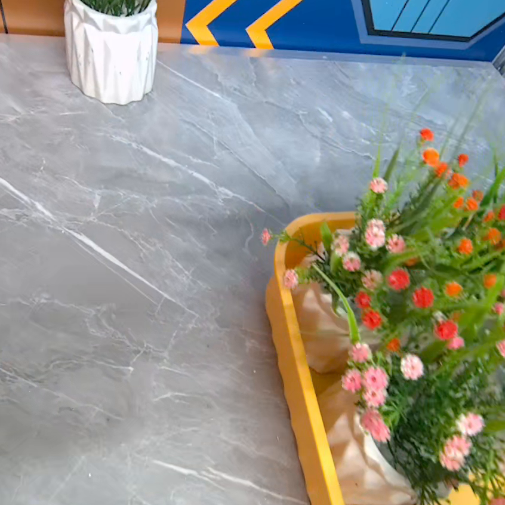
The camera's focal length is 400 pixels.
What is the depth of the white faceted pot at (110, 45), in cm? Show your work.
Real size: about 8.7 cm
Edge pixels: (65, 39), (157, 39)
Size in the image = 157 - 65 = 92 px
Distance = focal length * real size / size in the image = 400 * 8.7 / 92 = 37.8 cm
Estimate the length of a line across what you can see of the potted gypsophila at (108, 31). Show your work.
Real size: about 8.5 cm
Edge pixels: (65, 31), (157, 31)
Size in the image = 157 - 65 = 92 px
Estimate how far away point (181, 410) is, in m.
0.30
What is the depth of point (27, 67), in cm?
41.3
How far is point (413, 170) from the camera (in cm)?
22.8
